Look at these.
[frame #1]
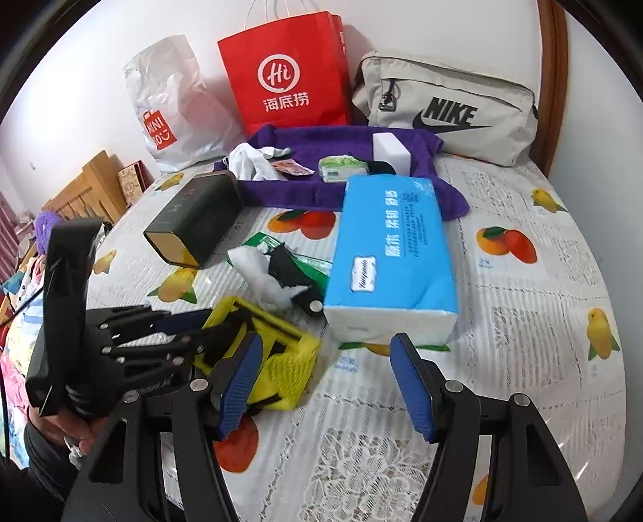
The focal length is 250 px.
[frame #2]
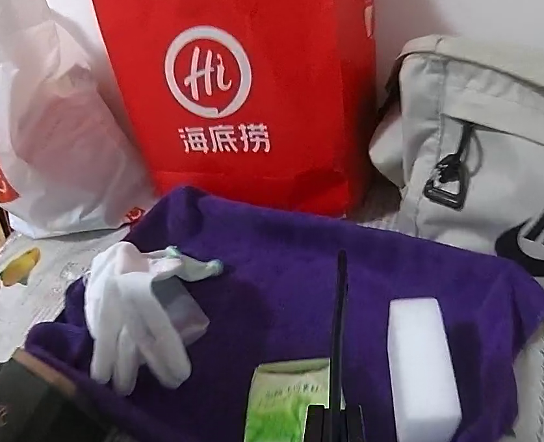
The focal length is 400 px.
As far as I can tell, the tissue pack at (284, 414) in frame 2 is 0.186 m from the camera.
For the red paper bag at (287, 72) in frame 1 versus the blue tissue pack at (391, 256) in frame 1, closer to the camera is the blue tissue pack.
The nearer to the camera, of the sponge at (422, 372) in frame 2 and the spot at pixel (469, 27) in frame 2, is the sponge at (422, 372) in frame 2.
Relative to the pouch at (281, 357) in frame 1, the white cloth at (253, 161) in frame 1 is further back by 0.165 m.
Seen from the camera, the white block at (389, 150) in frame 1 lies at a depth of 0.276 m.
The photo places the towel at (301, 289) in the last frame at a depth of 0.315 m.
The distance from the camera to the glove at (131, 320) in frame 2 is 0.248 m.
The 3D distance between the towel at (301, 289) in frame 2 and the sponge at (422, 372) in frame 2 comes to 0.143 m.
